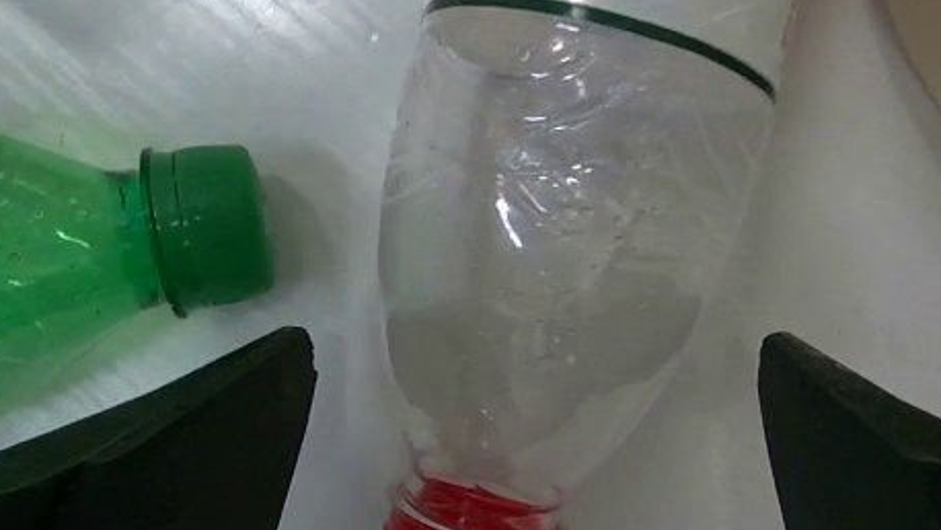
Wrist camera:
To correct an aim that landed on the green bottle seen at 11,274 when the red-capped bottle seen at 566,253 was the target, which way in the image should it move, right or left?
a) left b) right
b)
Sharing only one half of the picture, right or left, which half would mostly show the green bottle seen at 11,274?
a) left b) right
a)
